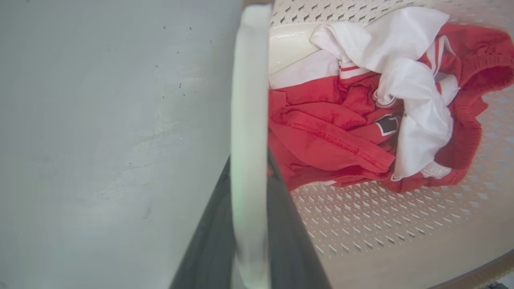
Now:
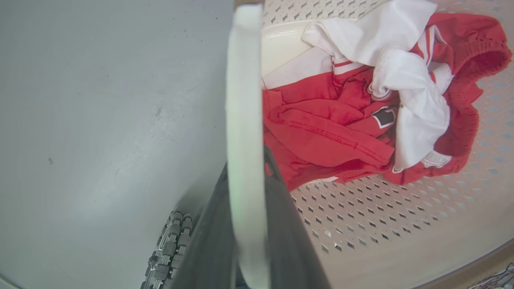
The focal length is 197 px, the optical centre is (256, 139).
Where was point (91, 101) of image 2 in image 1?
[50, 204]
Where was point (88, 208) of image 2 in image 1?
out of view
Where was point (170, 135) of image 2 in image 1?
[173, 235]
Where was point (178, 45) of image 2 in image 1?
[167, 107]
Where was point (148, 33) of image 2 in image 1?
[114, 94]
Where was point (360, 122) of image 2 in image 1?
moved
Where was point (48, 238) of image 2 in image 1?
out of view
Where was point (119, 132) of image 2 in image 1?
[99, 241]
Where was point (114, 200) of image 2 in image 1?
out of view
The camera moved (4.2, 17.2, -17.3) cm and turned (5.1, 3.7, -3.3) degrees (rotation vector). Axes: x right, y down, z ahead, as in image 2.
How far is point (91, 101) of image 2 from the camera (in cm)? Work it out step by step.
In image 1: (50, 204)
Lens distortion: too large to triangulate
Estimated depth ≈ 39.8 cm
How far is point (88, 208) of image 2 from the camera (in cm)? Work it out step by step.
In image 1: out of view, so can't triangulate
Estimated depth ≈ 43.3 cm
